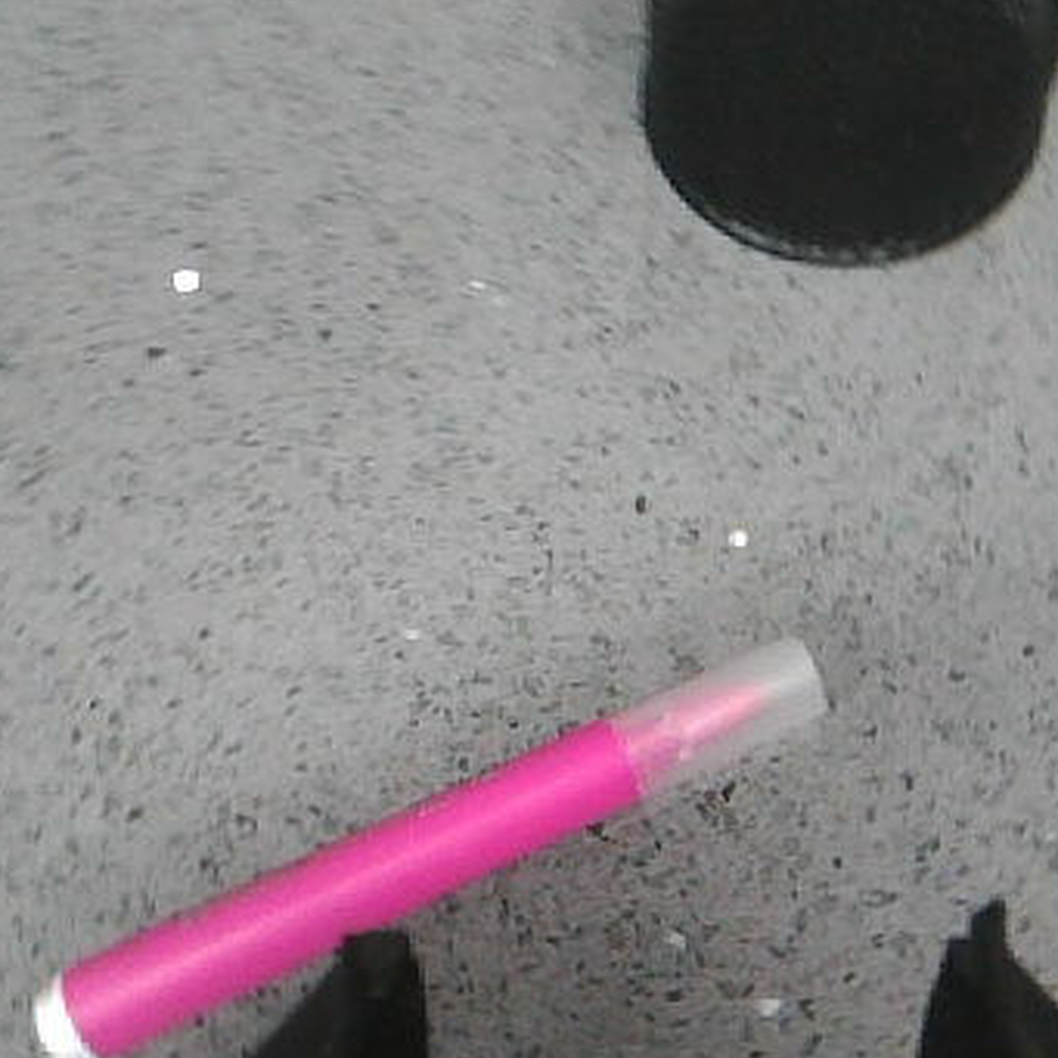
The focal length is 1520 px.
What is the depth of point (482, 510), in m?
0.281
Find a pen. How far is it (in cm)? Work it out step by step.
Position in the image: (262, 932)
Endpoints: (38, 1037), (813, 673)
Size in the image = √((813 - 38)² + (1037 - 673)²) = 856 px
Physical size ≈ 13.4 cm
Depth = focal length × physical size / size in the image = 1520 × 13.4 / 856 = 23.8 cm
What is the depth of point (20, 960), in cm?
24.9
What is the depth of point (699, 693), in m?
0.256
